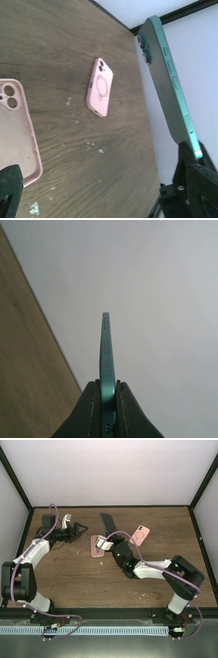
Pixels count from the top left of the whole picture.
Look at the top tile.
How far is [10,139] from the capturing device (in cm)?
24.0

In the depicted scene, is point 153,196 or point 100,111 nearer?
point 100,111

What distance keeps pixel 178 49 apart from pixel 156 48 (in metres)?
0.68

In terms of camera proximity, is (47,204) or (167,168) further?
(167,168)

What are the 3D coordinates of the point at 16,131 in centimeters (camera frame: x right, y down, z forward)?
(-13.3, 3.2, 25.1)

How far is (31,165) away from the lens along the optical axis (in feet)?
0.86

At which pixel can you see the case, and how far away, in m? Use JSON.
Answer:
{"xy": [0, 127], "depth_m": 0.232}

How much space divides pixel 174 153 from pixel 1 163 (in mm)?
731

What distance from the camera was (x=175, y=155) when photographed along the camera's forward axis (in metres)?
0.80

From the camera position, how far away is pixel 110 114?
19.81 inches

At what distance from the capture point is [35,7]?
32.6cm

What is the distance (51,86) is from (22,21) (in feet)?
0.39

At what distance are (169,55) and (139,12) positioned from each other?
646mm

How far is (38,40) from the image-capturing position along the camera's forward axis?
1.047 feet

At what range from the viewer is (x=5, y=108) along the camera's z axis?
243mm

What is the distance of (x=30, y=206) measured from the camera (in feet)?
0.83

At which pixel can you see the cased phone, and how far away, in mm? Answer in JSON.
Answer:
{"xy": [100, 86], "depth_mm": 458}

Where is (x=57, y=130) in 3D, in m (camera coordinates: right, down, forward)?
(-0.095, 0.039, 0.323)

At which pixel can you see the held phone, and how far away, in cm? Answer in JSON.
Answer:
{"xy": [168, 86], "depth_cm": 17.1}

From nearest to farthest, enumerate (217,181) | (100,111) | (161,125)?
(217,181) < (100,111) < (161,125)
